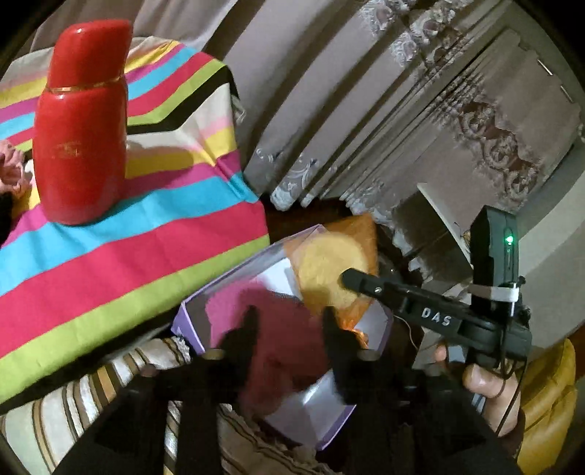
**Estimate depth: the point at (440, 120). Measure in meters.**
1.09 m

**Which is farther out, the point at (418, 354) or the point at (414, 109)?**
The point at (418, 354)

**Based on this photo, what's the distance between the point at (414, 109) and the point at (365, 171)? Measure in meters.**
0.65 m

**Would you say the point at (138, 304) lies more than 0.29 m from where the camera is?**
No

